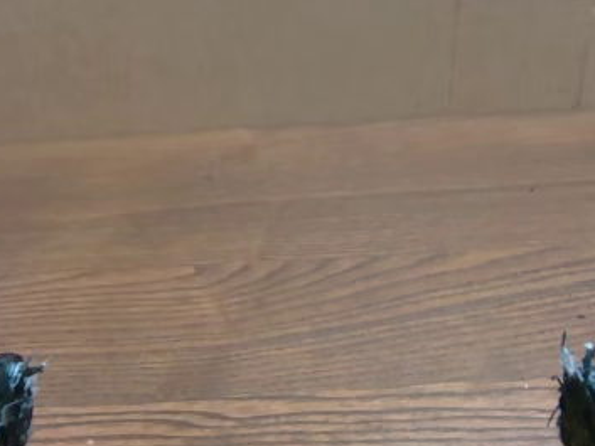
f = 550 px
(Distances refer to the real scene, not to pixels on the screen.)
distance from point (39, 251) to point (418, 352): 12.0 inches
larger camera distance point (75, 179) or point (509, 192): point (75, 179)
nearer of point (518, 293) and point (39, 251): point (518, 293)
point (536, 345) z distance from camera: 12.7 inches
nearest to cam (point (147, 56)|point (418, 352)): point (418, 352)
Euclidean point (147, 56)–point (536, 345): 18.5 inches
